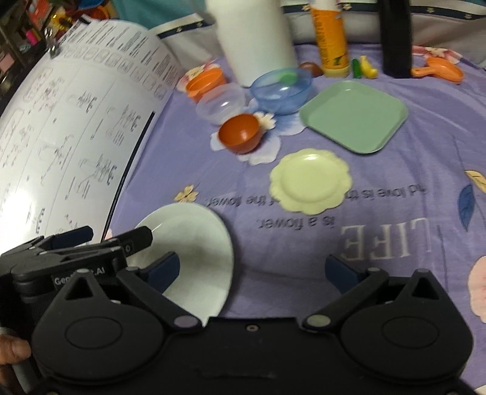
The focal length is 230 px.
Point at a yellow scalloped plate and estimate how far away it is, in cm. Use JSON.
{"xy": [309, 181], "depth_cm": 26.4}
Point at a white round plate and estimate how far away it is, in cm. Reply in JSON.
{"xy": [194, 237], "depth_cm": 26.8}
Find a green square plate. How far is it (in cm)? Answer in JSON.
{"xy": [354, 115], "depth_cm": 29.9}
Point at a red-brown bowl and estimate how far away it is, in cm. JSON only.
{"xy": [241, 134], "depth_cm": 33.4}
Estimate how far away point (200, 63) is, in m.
0.56
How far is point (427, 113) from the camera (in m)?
0.26
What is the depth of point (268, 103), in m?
0.32
